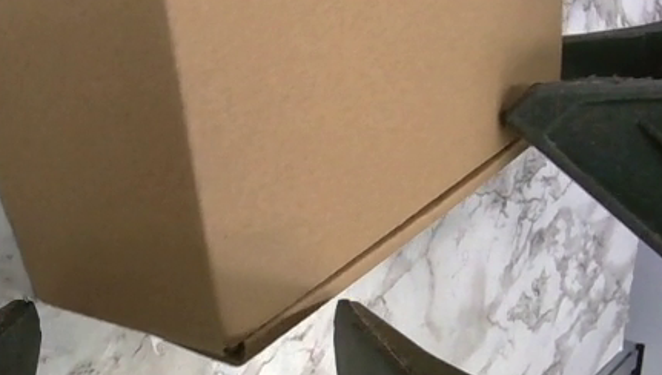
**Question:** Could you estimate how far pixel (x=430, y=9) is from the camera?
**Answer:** Pixel (x=430, y=9) sits about 17.0 centimeters away.

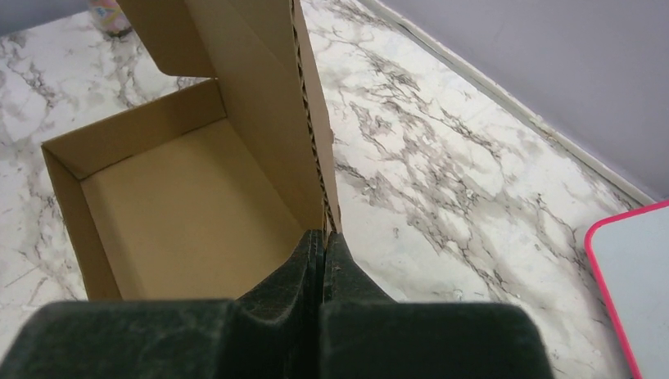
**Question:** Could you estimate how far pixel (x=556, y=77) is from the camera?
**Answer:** Pixel (x=556, y=77) sits about 44.4 centimeters away.

